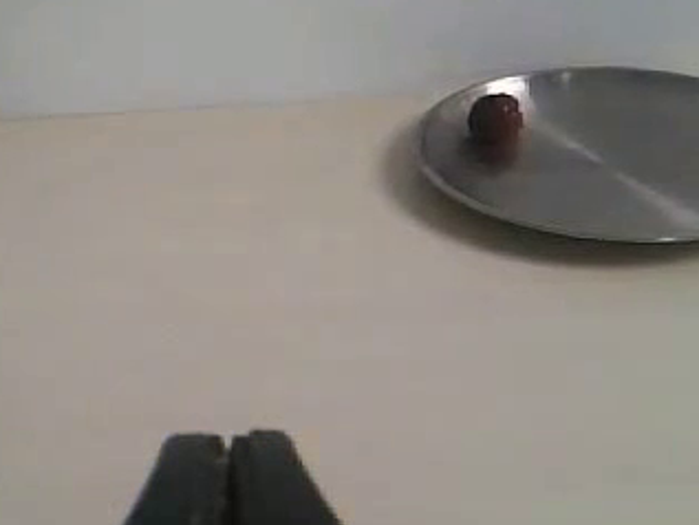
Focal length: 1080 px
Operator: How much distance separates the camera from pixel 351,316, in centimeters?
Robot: Pixel 351,316 sits about 48.7 centimeters away.
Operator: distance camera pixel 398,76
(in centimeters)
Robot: That's 68.3 centimeters.
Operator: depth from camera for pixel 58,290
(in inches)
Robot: 20.1 inches, roughly.
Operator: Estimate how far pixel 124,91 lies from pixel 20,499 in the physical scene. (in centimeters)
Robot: About 34.8 centimeters, straight-line.
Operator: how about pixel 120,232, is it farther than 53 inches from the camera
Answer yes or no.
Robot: No
